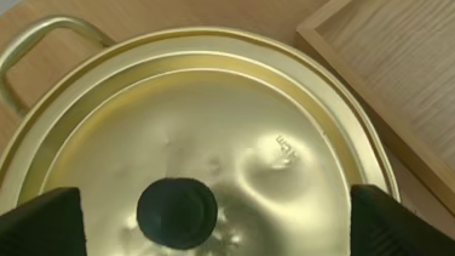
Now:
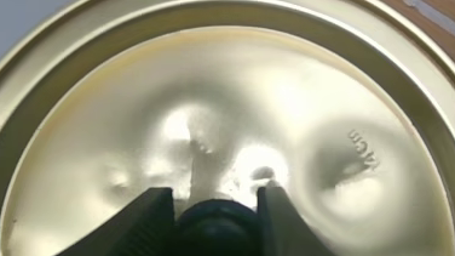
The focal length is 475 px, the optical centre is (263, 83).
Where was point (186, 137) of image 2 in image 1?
moved
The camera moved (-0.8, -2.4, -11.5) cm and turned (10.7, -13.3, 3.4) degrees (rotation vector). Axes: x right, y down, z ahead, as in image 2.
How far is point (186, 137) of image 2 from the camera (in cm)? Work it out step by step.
Match in image 1: it moved, so can't triangulate
Depth by eye: about 14.7 cm
